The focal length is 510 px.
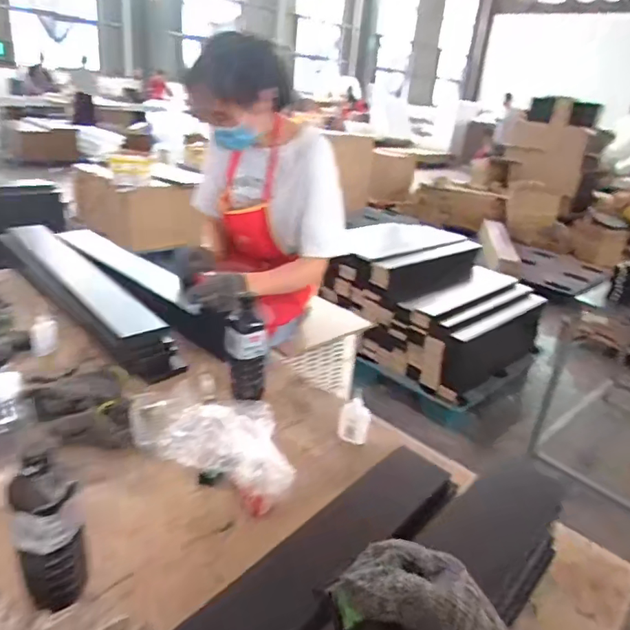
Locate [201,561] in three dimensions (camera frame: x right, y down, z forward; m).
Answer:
(-0.141, 0.305, 0.626)

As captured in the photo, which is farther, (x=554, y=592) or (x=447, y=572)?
(x=554, y=592)

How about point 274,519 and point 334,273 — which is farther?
point 334,273

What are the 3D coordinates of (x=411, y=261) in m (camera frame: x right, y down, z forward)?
(0.551, -0.304, 2.888)

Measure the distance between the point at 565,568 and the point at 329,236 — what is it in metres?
0.90

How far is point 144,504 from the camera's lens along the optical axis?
0.70m

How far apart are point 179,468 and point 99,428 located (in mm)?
149

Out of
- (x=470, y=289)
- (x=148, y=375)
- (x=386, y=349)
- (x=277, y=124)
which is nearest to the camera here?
(x=148, y=375)

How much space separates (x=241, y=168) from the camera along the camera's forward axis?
131.3cm

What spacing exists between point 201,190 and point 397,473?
3.296ft

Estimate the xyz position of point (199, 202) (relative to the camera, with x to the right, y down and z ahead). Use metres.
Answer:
(-0.329, -0.321, 1.447)

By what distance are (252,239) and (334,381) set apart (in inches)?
22.51

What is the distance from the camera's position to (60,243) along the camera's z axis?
127.2 centimetres

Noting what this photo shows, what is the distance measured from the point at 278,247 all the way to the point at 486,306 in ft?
5.99

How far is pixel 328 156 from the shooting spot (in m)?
1.25

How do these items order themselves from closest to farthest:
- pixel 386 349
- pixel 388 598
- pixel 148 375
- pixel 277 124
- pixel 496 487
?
pixel 388 598, pixel 496 487, pixel 148 375, pixel 277 124, pixel 386 349

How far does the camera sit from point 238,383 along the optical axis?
3.037ft

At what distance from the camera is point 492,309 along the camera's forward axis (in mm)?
2772

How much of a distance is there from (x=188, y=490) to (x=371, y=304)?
155.3cm

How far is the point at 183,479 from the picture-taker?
0.74 m

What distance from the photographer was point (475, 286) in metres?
2.84

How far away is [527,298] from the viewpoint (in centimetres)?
258.2

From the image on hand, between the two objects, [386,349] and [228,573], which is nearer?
[228,573]
